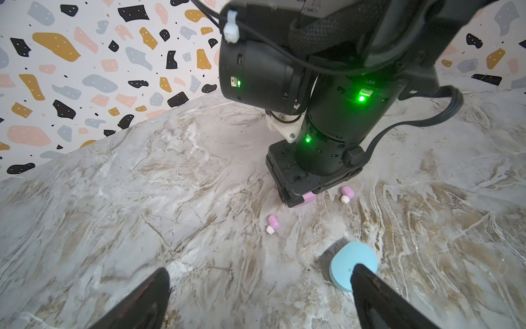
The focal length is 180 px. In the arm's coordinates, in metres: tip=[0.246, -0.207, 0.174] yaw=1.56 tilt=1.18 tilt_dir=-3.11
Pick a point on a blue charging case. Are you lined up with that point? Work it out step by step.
Blue charging case: pixel (350, 256)
Spot straight below the gripper: (273, 316)
Error right in the picture ~ 0.097 m
Error up in the picture ~ 0.050 m
Picture right, in the arm's axes = (cos(yaw), sin(yaw)) = (cos(1.56), sin(1.56)) = (0.011, 1.000)
Picture up, in the arm's axes = (-sin(yaw), cos(yaw)) = (-1.000, 0.011)
Move = error right * picture right + error up * picture up = 0.097 * (0.011, 1.000) + 0.050 * (-1.000, 0.011) = (-0.049, 0.098) m
Target = tip + move = (0.246, -0.207) + (-0.049, 0.098) = (0.197, -0.109) m
Length of the move = sqrt((-0.049)**2 + 0.098**2) = 0.110 m
Lined up (within 0.02 m)? 0.110 >= 0.02, so no
